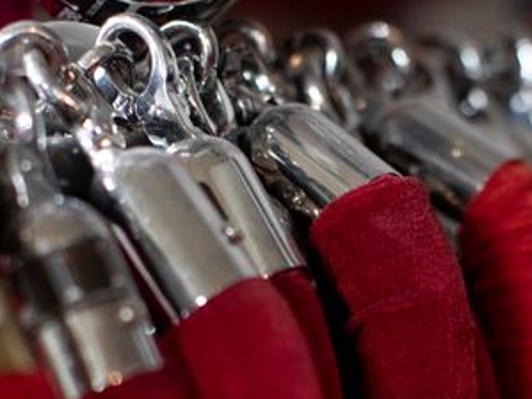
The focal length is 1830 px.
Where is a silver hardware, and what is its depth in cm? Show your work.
Pixel: (308, 157)
Endpoints: (244, 132), (395, 173)
Span in pixels = sqrt((395 - 244)**2 + (173 - 132)**2) = 156 px
Actual span ~ 4.6 cm
Distance from the camera = focal length * actual span / span in pixels = 1830 * 4.6 / 156 = 54.0 cm
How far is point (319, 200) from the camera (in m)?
0.538
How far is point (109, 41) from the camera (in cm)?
53.9
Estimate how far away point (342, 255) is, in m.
0.523
